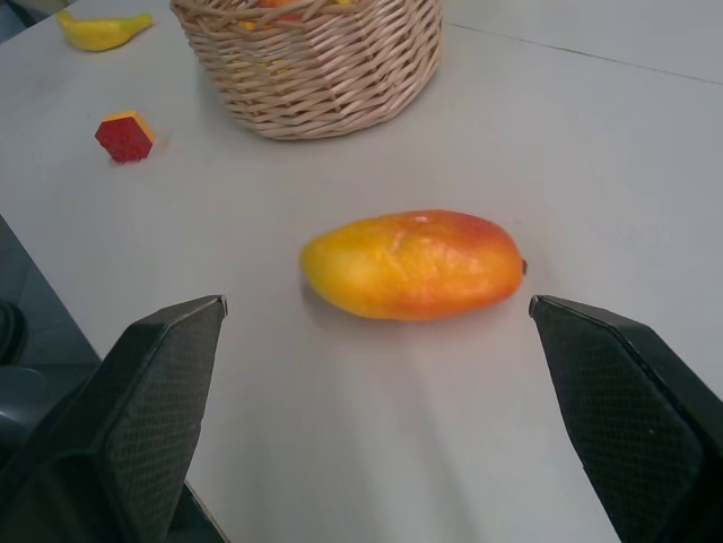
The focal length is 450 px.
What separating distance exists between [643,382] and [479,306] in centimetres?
14.0

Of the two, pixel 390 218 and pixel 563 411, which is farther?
pixel 390 218

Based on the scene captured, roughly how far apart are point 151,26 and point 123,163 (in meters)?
0.281

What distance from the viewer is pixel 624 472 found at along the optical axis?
2.72 inches

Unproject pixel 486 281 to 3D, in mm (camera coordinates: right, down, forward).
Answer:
(59, 6, 199)

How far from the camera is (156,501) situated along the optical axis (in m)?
0.067

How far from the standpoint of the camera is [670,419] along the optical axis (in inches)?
2.39

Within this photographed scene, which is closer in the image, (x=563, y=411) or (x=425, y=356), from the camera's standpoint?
(x=563, y=411)

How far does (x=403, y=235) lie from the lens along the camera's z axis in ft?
0.688

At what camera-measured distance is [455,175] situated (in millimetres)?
296

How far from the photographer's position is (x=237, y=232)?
31.6cm

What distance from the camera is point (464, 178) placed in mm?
293

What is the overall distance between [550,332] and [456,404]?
126 millimetres

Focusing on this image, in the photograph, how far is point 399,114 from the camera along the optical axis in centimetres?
34.2

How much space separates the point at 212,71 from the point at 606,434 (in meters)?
0.338

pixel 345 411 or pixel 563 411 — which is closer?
pixel 563 411

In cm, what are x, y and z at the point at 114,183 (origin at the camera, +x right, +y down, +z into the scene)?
(-21.1, -7.4, 39.3)

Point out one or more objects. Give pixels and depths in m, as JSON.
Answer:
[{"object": "mango", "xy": [412, 264], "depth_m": 0.203}]
